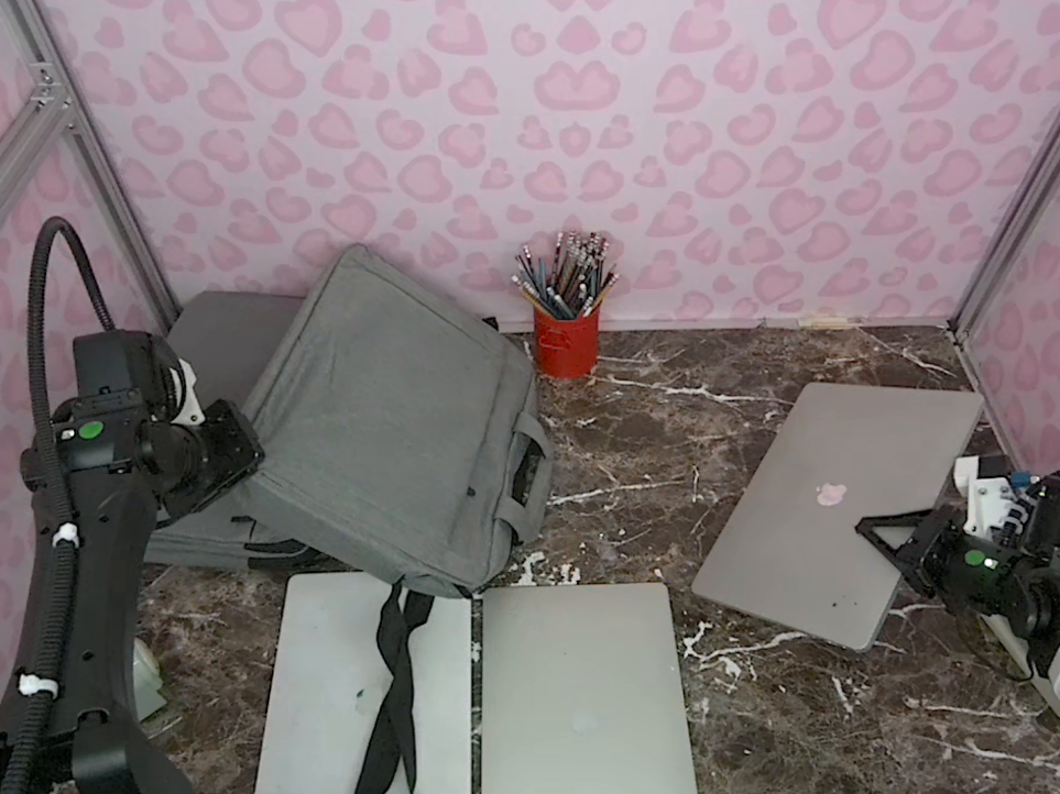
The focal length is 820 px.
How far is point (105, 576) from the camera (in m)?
0.482
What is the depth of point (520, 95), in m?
0.998
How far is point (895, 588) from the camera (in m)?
0.767
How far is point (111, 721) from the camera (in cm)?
42.5
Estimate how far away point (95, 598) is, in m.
0.468
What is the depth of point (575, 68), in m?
0.975
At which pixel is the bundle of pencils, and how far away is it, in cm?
(568, 285), 111.3 cm
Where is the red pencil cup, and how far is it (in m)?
(566, 346), 1.122 m
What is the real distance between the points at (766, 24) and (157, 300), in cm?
89.3
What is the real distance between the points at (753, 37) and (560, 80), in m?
0.226
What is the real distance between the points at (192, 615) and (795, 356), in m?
0.876
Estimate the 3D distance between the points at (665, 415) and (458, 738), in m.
0.505
